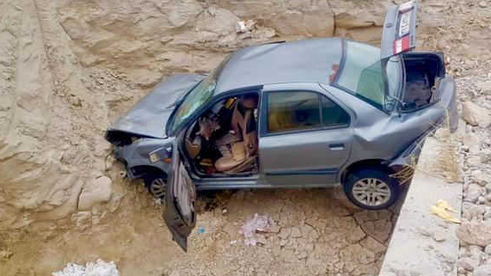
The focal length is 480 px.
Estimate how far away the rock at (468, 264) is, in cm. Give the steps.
Edge pixels: (458, 259), (477, 266)
Actual size ≈ 12.5 cm
Size in the image = √((477 − 458)² + (266 − 259)²) = 20 px
Depth = focal length × actual size / size in the image = 480 × 12.5 / 20 = 300.0 cm
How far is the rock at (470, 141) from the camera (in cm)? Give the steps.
Edge pixels: (471, 132), (471, 152)
Actual size ≈ 17.9 cm
Size in the image = 152 − 132 = 20 px
Depth = focal length × actual size / size in the image = 480 × 17.9 / 20 = 429.6 cm
